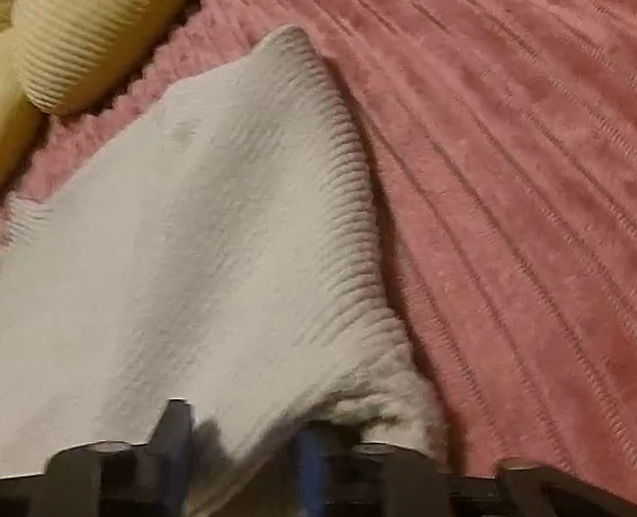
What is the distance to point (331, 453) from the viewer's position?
103 millimetres

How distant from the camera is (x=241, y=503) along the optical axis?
0.144m

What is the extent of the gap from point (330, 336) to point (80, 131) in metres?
0.289

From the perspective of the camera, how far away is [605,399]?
11.4 centimetres

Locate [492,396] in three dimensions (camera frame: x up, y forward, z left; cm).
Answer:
(-2.8, 13.2, -3.6)

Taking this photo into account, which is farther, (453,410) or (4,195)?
(4,195)

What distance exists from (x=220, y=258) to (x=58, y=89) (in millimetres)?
246

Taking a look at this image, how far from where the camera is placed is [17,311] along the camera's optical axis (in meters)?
0.290

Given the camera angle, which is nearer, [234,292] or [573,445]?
[573,445]

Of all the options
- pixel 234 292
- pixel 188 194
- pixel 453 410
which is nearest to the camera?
pixel 453 410

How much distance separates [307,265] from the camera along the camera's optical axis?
15.5 cm

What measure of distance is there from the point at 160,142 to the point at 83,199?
6.2 centimetres

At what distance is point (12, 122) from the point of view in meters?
0.403

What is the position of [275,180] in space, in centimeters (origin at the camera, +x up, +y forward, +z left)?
(2.3, 19.1, 1.2)

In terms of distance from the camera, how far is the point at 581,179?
14.1 centimetres

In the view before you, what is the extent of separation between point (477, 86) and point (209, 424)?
0.113 metres

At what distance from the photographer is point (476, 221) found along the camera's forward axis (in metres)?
0.157

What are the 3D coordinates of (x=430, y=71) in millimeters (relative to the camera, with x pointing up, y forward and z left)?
(56, 193, -34)

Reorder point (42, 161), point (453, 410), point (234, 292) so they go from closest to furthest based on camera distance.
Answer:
point (453, 410)
point (234, 292)
point (42, 161)

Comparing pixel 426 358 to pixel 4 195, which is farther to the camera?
pixel 4 195

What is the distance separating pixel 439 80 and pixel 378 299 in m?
0.079

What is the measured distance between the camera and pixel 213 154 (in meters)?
0.205

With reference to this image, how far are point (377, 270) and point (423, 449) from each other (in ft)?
0.153
